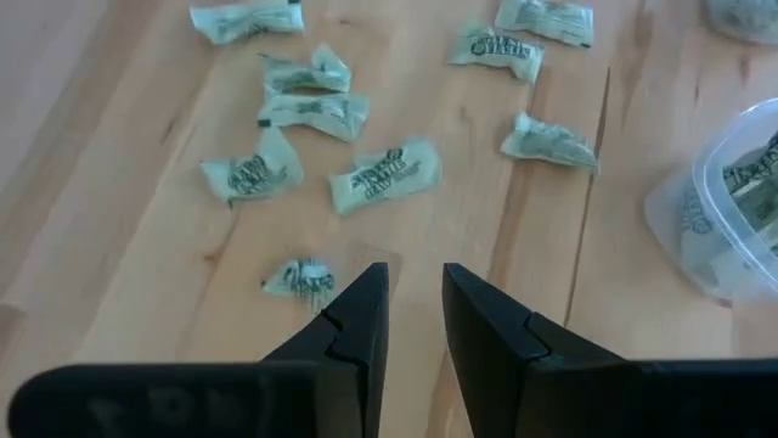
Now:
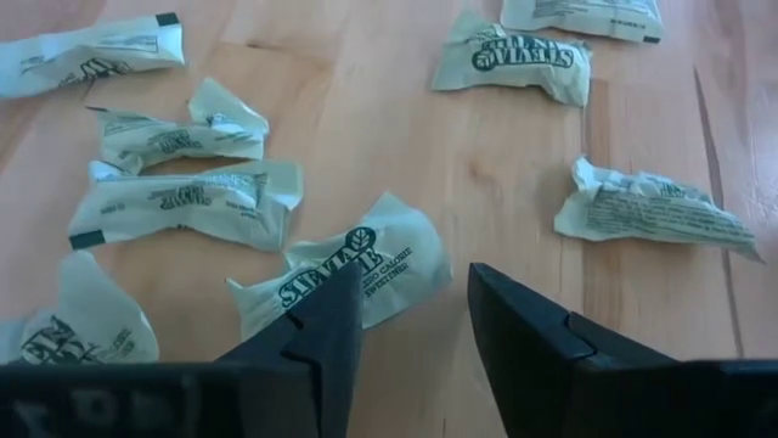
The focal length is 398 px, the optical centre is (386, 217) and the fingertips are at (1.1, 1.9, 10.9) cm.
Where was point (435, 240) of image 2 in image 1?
[434, 158]
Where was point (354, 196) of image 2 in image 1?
[393, 123]
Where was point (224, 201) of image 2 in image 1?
[329, 112]
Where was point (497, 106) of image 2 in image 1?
[483, 77]
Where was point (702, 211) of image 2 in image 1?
[576, 148]
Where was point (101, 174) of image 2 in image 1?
[271, 91]
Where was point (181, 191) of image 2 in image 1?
[310, 105]
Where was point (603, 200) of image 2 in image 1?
[529, 137]
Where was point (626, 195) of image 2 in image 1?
[541, 136]
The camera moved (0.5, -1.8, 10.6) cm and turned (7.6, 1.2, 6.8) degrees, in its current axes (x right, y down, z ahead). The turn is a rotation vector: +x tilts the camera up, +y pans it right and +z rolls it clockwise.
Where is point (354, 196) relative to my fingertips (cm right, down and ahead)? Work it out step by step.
Same point in image 1: (393, 123)
Lens distortion: small
Corrected for the turn = (393, 123) rotated by (-7.6, -1.2, -6.8) degrees = (377, 178)
Parallax in x = 377 - 354 = 23 px
Pixels from centre = 377 - 386 = -9 px
Depth = (focal length * move right - pixels from centre * move ahead) / parallax = (398 * 0.5 - (-9) * 10.6) / 23 = (199 - (-95.4)) / 23 = 294.4 / 23 = 12.8 cm
Right of the camera = (x - centre x) * depth / focal length = (354 - 386) * 12.8 / 398 = -1.0 cm
Down from the camera = (y - centre y) * depth / focal length = (196 - 217) * 12.8 / 398 = -0.7 cm
From the fingertips = (right, down, depth) - fingertips = (-1.0, -0.7, 12.8) - (1.1, 1.9, 10.9) = (-2.1, -2.6, 1.9) cm
Between the fingers? no
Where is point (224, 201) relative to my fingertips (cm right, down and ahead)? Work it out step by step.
Same point in image 1: (329, 112)
Lens distortion: small
Corrected for the turn = (329, 112) rotated by (-7.6, -1.2, -6.8) degrees = (313, 174)
Parallax in x = 313 - 224 = 89 px
Pixels from centre = 313 - 386 = -73 px
Depth = (focal length * move right - pixels from centre * move ahead) / parallax = (398 * 0.5 - (-73) * 10.6) / 89 = (199 - (-773.8)) / 89 = 972.8 / 89 = 10.9 cm
Right of the camera = (x - centre x) * depth / focal length = (224 - 386) * 10.9 / 398 = -4.4 cm
Down from the camera = (y - centre y) * depth / focal length = (201 - 217) * 10.9 / 398 = -0.4 cm
From the fingertips = (right, down, depth) - fingertips = (-4.4, -0.4, 10.9) - (1.1, 1.9, 10.9) = (-5.5, -2.3, 0.0) cm
Between the fingers? no
